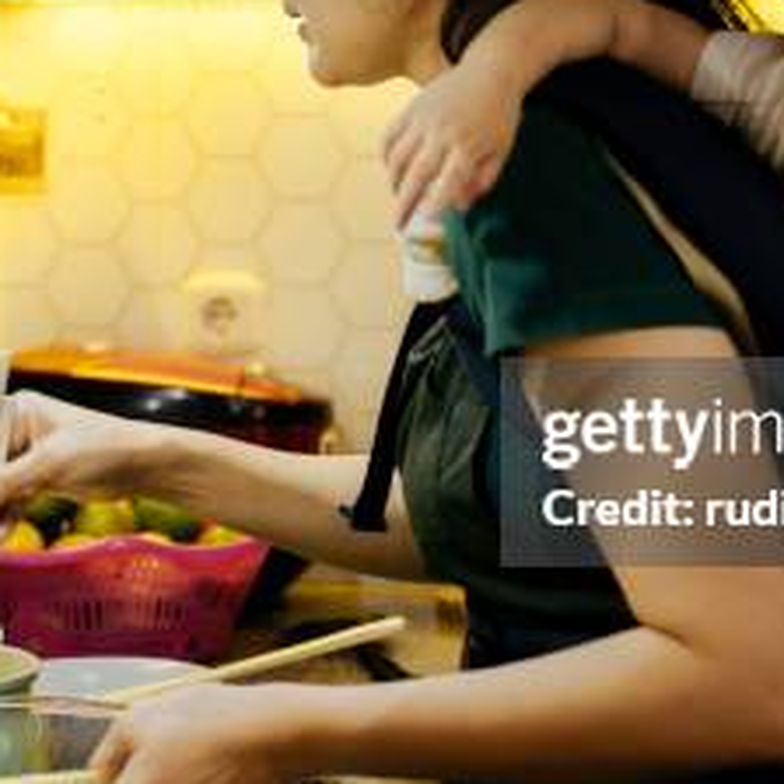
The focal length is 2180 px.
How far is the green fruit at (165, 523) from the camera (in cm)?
215.0
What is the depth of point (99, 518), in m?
2.13
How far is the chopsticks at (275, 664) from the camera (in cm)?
135.2
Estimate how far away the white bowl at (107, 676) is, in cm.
179.2
